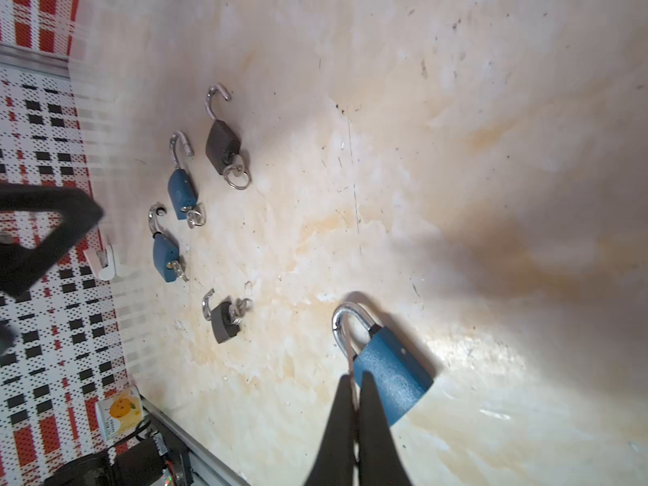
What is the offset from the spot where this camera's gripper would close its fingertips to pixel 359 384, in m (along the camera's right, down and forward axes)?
(0.010, 0.022, 0.051)

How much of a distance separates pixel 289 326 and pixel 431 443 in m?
0.116

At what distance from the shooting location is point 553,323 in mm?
94

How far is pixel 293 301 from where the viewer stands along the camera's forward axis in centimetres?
20.5

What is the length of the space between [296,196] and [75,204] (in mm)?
107

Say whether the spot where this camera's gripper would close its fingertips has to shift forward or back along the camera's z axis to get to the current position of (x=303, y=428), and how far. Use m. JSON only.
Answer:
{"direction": "back", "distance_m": 0.023}

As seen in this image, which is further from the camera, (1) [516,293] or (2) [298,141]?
(2) [298,141]

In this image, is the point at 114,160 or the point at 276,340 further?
the point at 114,160

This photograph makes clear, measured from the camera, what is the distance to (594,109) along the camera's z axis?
78 millimetres

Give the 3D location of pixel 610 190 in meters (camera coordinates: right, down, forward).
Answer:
(0.092, -0.016, 0.078)

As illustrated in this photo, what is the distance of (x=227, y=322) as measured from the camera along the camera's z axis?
264mm

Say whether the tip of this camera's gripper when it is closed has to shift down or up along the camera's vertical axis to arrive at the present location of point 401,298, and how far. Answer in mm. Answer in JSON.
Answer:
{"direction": "up", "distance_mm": 22}

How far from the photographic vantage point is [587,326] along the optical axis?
8.7cm

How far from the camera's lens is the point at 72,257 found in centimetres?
70.4

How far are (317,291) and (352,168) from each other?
3.14 inches

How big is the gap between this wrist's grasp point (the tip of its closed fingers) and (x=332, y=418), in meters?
0.023

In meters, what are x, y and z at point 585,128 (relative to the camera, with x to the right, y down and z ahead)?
(0.086, -0.035, 0.080)

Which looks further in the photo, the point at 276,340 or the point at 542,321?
the point at 276,340

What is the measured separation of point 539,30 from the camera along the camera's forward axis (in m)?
0.085

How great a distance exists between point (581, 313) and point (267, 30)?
0.223 meters

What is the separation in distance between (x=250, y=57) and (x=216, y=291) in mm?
205

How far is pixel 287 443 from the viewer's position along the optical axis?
238 mm

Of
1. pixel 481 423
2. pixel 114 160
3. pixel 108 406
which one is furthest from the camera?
pixel 108 406

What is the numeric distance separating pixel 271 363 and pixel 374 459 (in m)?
0.191

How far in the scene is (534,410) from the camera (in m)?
0.102

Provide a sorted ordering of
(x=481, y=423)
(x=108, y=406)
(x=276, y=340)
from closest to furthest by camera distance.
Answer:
(x=481, y=423) → (x=276, y=340) → (x=108, y=406)

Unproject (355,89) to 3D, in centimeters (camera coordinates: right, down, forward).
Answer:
(1.7, -7.6, 14.1)
